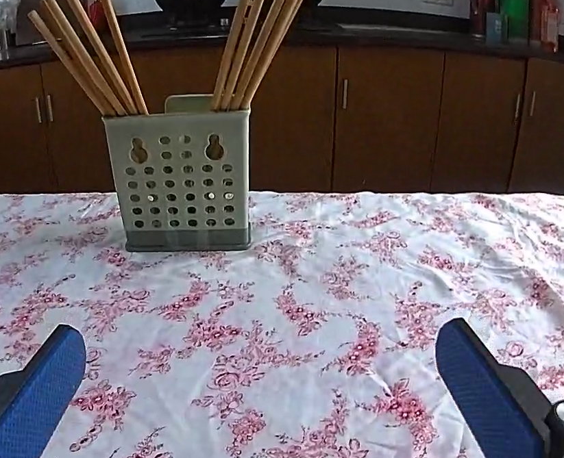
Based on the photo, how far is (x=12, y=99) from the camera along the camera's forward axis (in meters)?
1.402

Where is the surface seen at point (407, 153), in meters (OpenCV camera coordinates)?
(0.491, -0.292, 1.585)

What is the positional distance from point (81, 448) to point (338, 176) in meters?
1.497

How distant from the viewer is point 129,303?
1.114 ft

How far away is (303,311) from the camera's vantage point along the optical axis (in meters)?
0.339

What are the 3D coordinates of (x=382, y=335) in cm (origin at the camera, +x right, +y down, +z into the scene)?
(7.7, 8.3, 31.5)

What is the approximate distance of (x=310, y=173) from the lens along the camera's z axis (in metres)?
1.620

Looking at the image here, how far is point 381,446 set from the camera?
22.8 cm

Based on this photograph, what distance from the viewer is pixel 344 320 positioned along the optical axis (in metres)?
0.329

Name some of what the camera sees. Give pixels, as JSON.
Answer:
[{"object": "chopsticks", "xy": [98, 40]}]

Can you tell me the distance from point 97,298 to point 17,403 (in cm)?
29.3

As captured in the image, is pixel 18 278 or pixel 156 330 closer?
pixel 156 330

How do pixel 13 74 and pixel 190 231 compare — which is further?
pixel 13 74

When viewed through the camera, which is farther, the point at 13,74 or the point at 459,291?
the point at 13,74

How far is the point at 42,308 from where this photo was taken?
0.324m

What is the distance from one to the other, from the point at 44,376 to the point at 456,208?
0.511 metres

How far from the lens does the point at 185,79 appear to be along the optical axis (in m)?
1.419

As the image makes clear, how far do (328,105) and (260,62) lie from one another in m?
1.229
